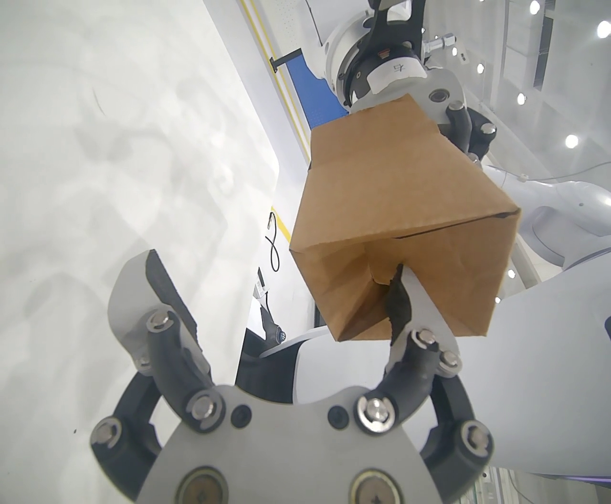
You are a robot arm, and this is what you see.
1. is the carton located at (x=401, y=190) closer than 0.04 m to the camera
no
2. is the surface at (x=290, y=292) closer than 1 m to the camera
no
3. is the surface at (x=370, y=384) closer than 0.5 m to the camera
yes
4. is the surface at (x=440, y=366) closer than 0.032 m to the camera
no
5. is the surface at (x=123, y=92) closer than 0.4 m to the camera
yes
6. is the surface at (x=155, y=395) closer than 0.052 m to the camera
no
